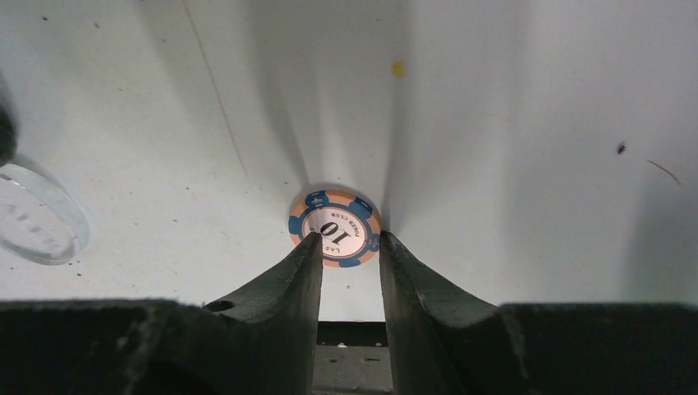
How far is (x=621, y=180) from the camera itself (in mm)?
119

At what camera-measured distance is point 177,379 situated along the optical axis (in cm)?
3.3

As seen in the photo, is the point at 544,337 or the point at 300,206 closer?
the point at 544,337

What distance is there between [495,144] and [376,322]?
0.370 feet

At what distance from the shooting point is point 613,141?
11.2 cm

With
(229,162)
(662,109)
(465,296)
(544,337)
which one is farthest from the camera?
(229,162)

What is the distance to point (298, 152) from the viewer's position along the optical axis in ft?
0.437

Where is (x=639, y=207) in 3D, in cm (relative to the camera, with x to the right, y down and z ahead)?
(10.1, 0.3, 12.3)

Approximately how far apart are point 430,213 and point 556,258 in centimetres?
5.5

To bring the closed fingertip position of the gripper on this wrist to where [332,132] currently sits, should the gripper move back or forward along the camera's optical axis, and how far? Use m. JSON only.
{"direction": "back", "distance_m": 0.023}

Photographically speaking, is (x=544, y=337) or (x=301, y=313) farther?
(x=301, y=313)

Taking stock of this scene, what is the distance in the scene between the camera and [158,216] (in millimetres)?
165

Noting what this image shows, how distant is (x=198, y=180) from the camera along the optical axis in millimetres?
149

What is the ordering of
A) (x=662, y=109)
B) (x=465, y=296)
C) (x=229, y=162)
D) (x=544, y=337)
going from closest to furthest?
(x=544, y=337)
(x=465, y=296)
(x=662, y=109)
(x=229, y=162)

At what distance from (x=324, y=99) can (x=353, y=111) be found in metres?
0.011

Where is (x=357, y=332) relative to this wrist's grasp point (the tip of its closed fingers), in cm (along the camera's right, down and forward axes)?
(0.4, 5.5, 4.1)

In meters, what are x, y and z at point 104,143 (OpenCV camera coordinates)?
(-0.102, -0.023, 0.145)

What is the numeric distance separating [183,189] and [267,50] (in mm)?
75

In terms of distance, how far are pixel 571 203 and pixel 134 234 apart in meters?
0.194

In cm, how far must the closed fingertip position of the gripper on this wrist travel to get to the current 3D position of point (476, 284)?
6.0

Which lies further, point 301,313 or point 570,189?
point 570,189

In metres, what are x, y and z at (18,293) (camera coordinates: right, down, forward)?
(-0.215, 0.061, 0.226)

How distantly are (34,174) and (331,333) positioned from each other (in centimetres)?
16.3

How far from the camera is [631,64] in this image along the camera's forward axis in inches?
3.90

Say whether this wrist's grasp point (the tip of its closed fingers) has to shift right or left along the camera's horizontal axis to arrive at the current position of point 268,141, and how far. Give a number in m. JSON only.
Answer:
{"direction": "left", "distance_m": 0.031}

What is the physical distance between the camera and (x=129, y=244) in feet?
0.591

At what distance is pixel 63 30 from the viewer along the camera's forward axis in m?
0.120
